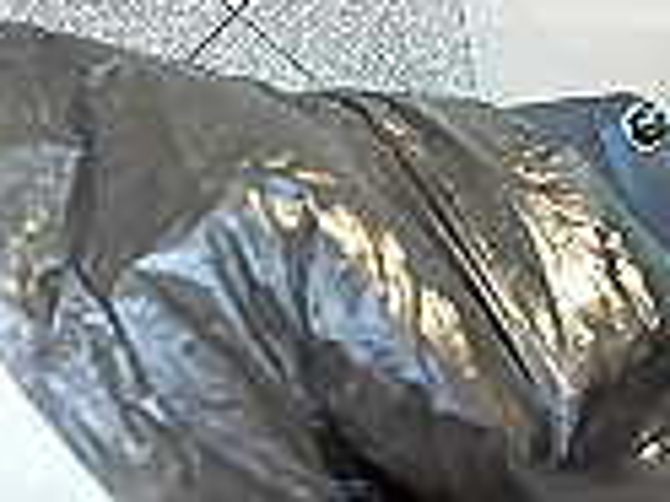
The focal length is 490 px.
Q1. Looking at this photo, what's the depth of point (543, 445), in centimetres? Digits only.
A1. 11.8

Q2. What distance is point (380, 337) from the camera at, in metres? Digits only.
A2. 0.117

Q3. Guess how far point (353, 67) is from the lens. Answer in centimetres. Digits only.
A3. 84.8

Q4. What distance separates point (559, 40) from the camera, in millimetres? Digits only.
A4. 863

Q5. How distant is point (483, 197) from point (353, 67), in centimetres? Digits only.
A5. 75.8

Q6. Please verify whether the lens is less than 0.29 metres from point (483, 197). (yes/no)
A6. Yes

